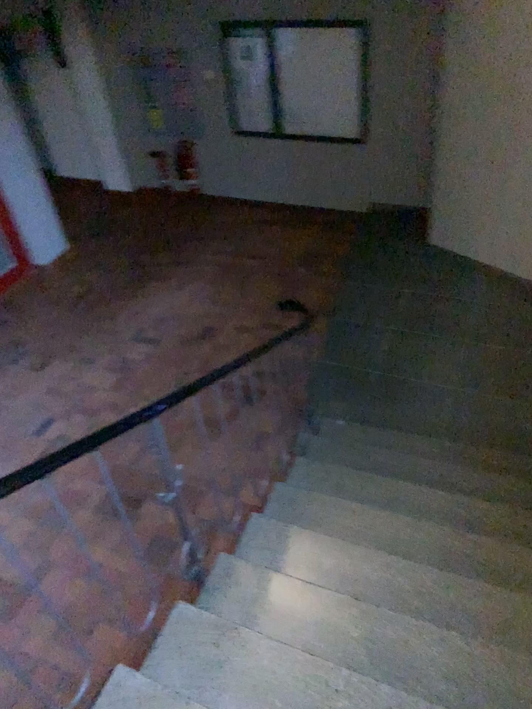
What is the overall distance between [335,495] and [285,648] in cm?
112

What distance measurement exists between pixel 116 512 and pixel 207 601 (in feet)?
6.94

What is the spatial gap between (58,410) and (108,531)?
1.33 meters

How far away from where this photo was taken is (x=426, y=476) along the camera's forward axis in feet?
10.7

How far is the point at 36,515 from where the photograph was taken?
4094mm

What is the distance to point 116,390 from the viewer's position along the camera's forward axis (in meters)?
4.98

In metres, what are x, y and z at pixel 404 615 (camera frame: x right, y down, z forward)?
(0.50, 0.97, 2.13)

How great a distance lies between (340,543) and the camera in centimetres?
253

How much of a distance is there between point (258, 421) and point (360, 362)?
36.6 inches

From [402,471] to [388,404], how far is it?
3.16 ft

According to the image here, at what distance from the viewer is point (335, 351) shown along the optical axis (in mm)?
4789

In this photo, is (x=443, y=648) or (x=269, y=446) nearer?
(x=443, y=648)

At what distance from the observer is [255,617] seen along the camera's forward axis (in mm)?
2016

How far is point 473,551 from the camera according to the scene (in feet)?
8.41

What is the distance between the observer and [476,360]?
458 centimetres

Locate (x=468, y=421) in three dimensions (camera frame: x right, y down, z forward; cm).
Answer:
(137, 50, 398)

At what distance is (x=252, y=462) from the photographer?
4.22 metres

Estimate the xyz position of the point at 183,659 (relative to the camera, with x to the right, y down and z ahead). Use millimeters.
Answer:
(-253, 965, 1821)

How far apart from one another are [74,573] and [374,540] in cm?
207
